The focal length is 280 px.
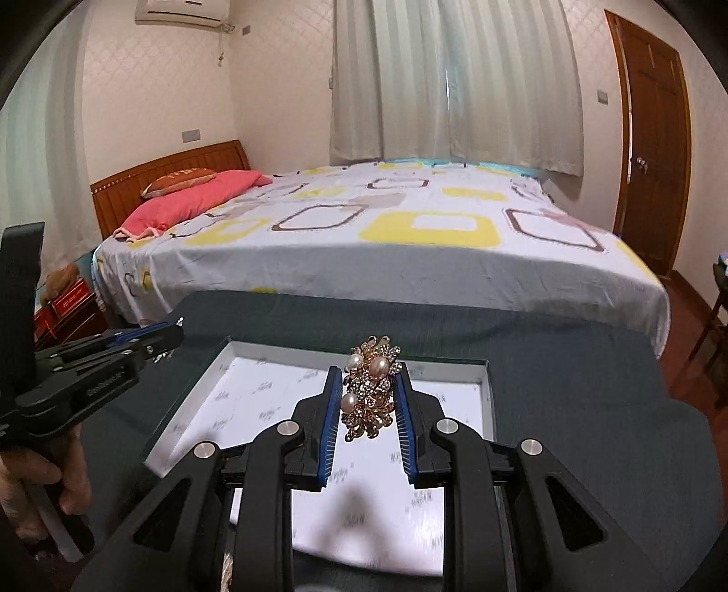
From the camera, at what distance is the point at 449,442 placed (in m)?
0.07

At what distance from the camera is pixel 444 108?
130.6 cm

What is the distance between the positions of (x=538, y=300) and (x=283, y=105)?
2107 millimetres

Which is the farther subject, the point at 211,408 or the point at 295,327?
the point at 295,327

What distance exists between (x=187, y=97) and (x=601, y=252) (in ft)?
7.81

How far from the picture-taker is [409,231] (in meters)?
0.50

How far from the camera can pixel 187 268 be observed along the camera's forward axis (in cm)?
63.3

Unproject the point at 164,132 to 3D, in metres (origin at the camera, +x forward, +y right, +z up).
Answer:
(1.205, -1.340, 1.138)

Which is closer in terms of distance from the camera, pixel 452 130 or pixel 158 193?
pixel 158 193

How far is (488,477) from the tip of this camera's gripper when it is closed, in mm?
82

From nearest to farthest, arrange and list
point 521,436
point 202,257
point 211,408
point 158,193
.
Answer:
point 521,436 → point 211,408 → point 202,257 → point 158,193

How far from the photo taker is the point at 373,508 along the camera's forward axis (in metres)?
0.19

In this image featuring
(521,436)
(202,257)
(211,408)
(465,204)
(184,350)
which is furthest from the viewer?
(465,204)

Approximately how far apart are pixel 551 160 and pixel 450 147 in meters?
0.65

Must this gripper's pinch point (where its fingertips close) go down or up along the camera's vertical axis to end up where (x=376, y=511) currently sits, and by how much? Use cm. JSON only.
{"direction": "down", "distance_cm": 13.3}

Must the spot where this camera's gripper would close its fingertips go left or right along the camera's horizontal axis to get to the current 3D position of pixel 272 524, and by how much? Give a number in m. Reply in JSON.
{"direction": "left", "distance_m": 0.020}

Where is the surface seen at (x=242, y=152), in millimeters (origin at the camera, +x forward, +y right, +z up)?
(1861, -1022, 1243)

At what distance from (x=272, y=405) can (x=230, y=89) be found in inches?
98.26

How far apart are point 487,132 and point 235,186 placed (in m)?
1.47

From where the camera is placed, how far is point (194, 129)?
1.43 metres

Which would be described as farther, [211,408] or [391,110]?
[391,110]

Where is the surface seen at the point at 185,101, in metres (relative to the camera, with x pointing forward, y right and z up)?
(1.253, -1.290, 1.444)

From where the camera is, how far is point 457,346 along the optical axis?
14.09 inches

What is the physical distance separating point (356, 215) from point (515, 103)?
1.38 meters

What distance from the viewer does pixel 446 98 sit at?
4.166 ft

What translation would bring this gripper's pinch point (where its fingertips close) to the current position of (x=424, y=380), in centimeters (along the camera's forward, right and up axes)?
(16.8, 6.1, -4.6)

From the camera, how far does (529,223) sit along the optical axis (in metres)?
0.52
